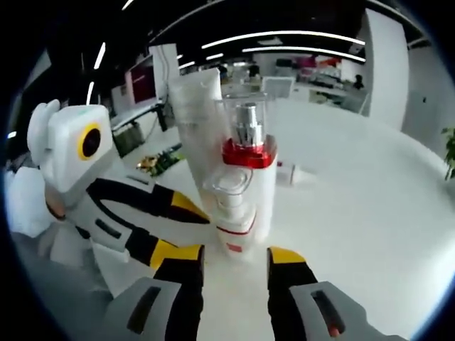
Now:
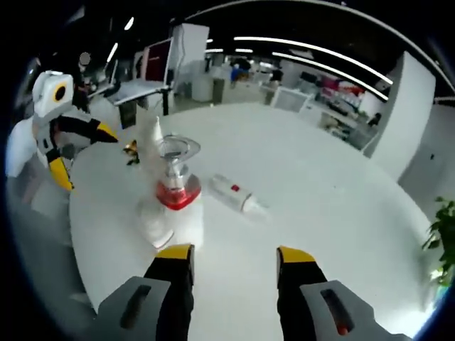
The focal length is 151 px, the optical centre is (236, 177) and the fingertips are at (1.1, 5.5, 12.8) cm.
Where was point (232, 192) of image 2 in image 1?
[279, 168]
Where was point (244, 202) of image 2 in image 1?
[292, 174]
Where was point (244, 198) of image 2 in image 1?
[291, 171]
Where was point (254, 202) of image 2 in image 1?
[299, 171]
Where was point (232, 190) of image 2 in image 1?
[278, 167]
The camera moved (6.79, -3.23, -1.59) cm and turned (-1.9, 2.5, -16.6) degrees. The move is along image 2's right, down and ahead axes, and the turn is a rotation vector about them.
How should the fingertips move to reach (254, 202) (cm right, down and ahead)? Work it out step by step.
In image 1: (299, 171)
Lens distortion: too large to triangulate
Estimated depth ≈ 26.5 cm
Right of the camera = (x − centre x) × depth ÷ focal length = (254 − 236) × 26.5 ÷ 151 = 3.2 cm
Down from the camera = (y − centre y) × depth ÷ focal length = (202 − 177) × 26.5 ÷ 151 = 4.4 cm
Offset = (right, down, depth) − fingertips = (3.2, 4.4, 26.5) − (1.1, 5.5, 12.8) = (2.1, -1.1, 13.7) cm
Is that point where the fingertips would close? no
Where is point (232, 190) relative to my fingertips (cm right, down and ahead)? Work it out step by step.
In image 1: (278, 167)
Lens distortion: small
With the camera's turn undone = (278, 167) rotated by (1.9, -2.5, 16.6) degrees = (273, 174)
Disparity in x = 273 − 232 = 41 px
Pixels from centre = 273 − 236 = 37 px
Depth = (focal length × move right − pixels from centre × move ahead) ÷ disparity = (151 × 6.79 − 37 × (-1.59)) ÷ 41 = (1025.29 − (-58.83)) ÷ 41 = 1084.12 ÷ 41 = 26.4 cm
Right of the camera = (x − centre x) × depth ÷ focal length = (232 − 236) × 26.4 ÷ 151 = -0.7 cm
Down from the camera = (y − centre y) × depth ÷ focal length = (190 − 177) × 26.4 ÷ 151 = 2.3 cm
Offset = (right, down, depth) − fingertips = (-0.7, 2.3, 26.4) − (1.1, 5.5, 12.8) = (-1.8, -3.2, 13.6) cm
Is that point where the fingertips would close? no
